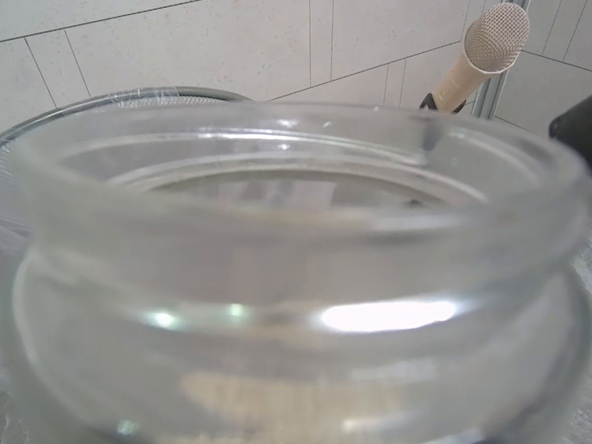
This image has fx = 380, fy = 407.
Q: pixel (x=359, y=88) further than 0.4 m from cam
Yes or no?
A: Yes.
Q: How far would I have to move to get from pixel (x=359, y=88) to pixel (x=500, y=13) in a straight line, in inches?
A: Around 12.3 in.
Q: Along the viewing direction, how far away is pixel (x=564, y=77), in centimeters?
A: Around 68.5 cm.
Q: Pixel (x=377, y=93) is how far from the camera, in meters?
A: Around 0.658 m.
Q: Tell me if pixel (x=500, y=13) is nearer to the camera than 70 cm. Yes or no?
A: Yes.
